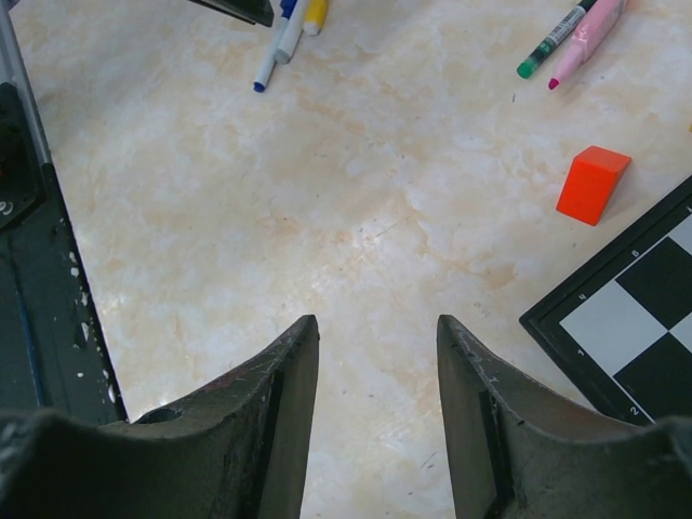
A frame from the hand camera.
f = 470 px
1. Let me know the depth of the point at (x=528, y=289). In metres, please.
About 0.267 m
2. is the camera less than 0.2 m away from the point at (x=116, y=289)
No
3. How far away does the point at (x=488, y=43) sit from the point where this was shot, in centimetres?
About 33.1 cm
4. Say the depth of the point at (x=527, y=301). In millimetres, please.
About 265 mm
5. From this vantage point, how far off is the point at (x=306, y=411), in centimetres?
About 12.2 cm
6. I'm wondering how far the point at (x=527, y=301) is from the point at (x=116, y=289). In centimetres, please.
About 32.8 cm
